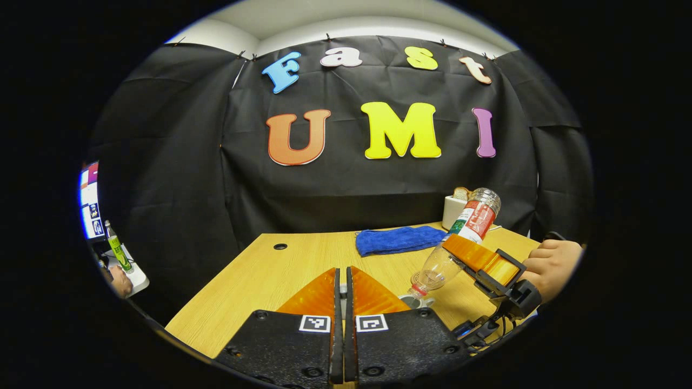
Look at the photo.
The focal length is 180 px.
**Can you tell how far the white box located at (x=453, y=212) is from the camera?**
~0.581 m

**How far does the blue cloth located at (x=399, y=239) lie from the point of view of this shot?**
~0.546 m

**Could you estimate how far the surface at (x=264, y=289) is from the camera?**
~0.329 m

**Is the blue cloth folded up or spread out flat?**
It looks folded up.

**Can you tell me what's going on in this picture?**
A fisheye view shows a gripper over a wooden table with a blue cloth and a clear plastic bottle held by another gripper, in front of a black curtain with colourful letters.

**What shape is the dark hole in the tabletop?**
Round, like an oval from here

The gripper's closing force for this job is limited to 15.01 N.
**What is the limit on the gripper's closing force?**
15.01 N

